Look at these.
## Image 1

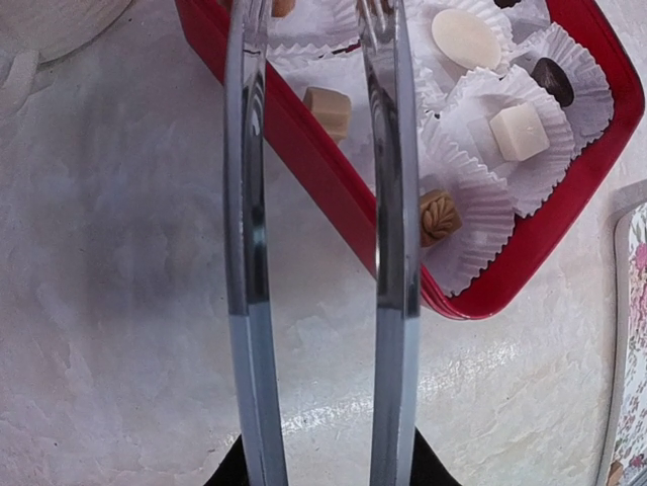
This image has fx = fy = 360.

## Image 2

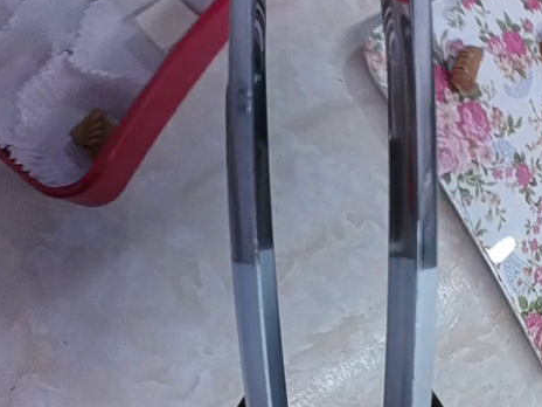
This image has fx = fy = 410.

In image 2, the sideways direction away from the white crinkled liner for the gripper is right.
